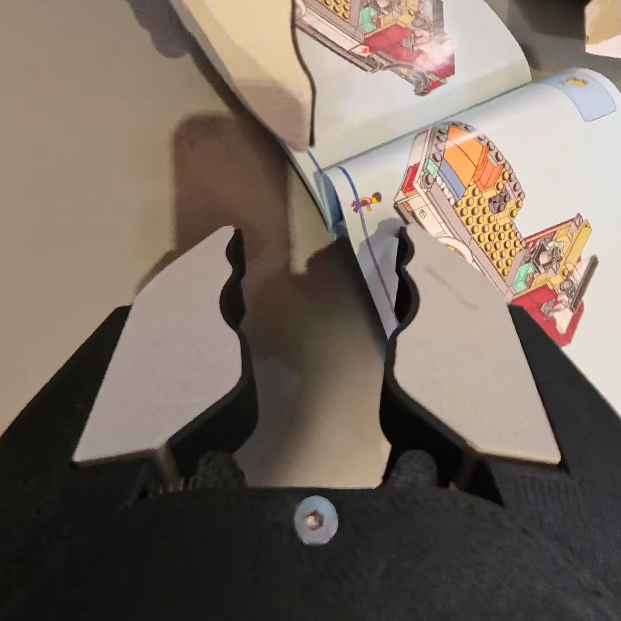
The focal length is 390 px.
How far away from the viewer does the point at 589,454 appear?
64mm

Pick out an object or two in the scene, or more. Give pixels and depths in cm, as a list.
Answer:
- booklet (561, 153): 14.6 cm

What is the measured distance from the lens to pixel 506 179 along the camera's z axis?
14.4 centimetres

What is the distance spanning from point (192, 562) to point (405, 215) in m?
0.12

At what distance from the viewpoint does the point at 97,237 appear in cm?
15.4

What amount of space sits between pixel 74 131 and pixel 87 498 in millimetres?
145

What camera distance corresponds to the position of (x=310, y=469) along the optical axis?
17.9 cm

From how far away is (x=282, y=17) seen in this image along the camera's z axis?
0.282 ft

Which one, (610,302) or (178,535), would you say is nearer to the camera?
(178,535)

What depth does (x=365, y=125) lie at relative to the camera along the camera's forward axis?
6.02 inches

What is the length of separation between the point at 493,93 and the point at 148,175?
158 mm

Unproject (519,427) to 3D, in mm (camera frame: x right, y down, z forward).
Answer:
(36, 19, 68)

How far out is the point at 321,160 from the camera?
5.94 inches

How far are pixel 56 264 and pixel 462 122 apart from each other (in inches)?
6.67

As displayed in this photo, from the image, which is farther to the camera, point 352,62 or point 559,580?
point 352,62

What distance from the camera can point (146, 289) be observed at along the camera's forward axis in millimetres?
98

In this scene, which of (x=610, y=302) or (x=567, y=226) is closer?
(x=567, y=226)

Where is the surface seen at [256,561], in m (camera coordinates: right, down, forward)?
(-0.006, 0.029, 0.052)
